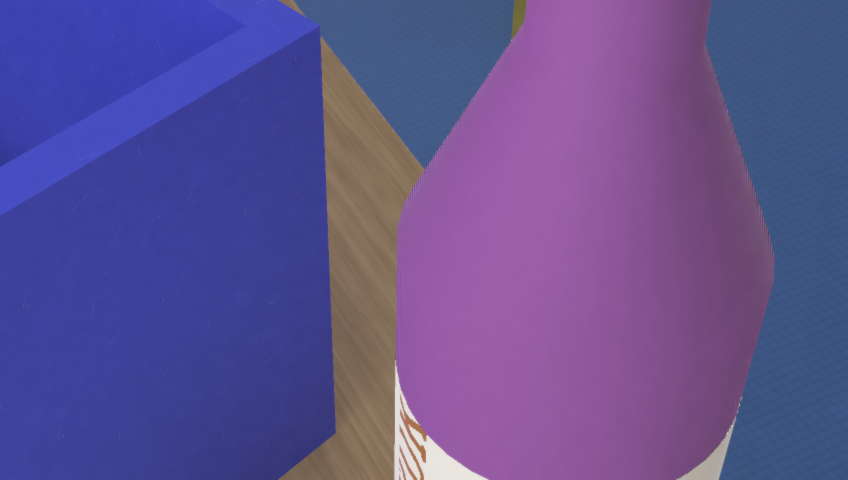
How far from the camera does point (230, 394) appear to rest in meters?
0.42

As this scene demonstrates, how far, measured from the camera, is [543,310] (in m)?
0.26

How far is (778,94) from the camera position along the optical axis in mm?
1779

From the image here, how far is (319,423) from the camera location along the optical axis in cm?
47.4

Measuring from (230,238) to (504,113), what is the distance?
0.478 ft

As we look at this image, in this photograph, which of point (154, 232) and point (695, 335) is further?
point (154, 232)

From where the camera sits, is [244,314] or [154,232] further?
[244,314]

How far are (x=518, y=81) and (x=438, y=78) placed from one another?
1546mm

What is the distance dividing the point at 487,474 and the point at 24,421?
0.13 m

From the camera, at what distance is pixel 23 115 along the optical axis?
498mm

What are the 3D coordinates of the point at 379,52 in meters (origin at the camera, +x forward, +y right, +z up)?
(1.823, -0.057, 0.238)

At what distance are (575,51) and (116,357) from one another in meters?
0.18

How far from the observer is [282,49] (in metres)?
0.36

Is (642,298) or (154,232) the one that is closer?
(642,298)

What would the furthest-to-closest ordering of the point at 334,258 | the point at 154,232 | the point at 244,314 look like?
the point at 334,258 > the point at 244,314 > the point at 154,232

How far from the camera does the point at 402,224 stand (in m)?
0.29

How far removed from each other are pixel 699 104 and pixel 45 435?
0.20m

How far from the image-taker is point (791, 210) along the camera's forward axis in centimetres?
163.2

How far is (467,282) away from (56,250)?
0.12 meters

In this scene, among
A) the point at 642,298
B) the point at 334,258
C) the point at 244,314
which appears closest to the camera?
the point at 642,298

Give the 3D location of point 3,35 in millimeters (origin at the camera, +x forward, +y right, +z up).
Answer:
(475, -139, 68)

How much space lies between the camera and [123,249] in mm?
352

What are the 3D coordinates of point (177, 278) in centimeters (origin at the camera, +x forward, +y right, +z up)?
(37.5, -6.4, -1.0)
